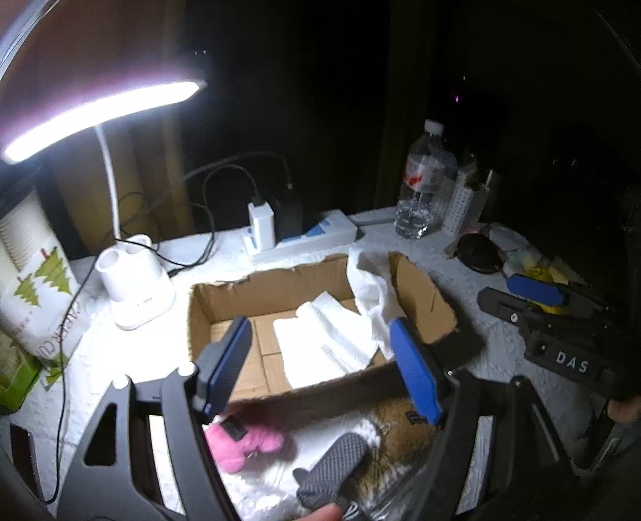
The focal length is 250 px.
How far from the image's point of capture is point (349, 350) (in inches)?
9.80

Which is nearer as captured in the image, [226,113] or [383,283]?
[383,283]

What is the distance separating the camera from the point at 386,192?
1056 millimetres

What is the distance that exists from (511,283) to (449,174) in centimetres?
33.5

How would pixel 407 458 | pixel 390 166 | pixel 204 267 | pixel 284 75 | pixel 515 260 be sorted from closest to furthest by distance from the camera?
pixel 407 458, pixel 204 267, pixel 515 260, pixel 284 75, pixel 390 166

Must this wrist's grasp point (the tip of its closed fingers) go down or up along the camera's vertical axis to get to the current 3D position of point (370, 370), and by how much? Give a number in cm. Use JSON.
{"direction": "down", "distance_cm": 6.4}

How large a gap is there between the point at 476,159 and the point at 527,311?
0.45 m

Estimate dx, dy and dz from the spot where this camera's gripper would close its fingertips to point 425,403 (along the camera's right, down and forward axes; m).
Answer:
(0.038, 0.017, -0.060)

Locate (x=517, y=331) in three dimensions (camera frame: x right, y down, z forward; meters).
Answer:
(0.324, 0.119, 0.290)

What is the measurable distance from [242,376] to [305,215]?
0.29m

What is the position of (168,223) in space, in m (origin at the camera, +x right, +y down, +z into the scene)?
(-0.341, -0.080, 0.481)

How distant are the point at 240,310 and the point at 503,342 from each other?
376mm

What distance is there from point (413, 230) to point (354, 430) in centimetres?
36.1

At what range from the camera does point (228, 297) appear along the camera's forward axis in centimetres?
25.9

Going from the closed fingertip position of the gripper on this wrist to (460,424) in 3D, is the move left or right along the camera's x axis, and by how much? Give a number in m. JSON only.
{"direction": "right", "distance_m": 0.041}

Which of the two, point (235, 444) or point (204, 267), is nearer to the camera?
point (235, 444)

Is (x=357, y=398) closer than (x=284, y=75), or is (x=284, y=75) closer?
(x=357, y=398)

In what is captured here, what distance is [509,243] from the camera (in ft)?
1.37

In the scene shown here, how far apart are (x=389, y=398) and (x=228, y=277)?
269 mm

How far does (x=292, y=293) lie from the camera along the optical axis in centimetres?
28.8

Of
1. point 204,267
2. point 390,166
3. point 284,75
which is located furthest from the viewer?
point 390,166

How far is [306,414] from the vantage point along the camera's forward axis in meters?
0.21

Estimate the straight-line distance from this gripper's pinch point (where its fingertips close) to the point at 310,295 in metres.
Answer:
0.17

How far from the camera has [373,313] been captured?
0.26 metres

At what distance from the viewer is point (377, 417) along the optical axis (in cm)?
20.1

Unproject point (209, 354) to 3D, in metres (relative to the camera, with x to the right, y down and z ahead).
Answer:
(-0.042, 0.037, 0.083)

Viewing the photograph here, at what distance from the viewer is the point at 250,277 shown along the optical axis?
0.26m
